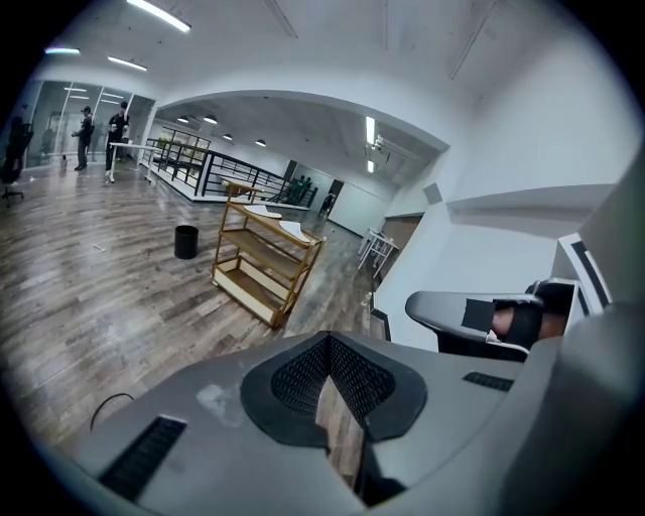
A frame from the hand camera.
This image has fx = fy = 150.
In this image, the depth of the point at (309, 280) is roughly 1.84 m.
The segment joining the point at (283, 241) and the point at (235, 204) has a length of 1.63 m.
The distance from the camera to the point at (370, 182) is 5.36 m.
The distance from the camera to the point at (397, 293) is 1.59 m.
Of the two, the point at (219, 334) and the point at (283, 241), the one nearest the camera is the point at (219, 334).
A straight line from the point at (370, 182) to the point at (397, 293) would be 5.06 m long.
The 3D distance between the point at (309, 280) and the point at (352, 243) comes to 3.41 m.
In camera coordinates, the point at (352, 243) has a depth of 4.99 m.
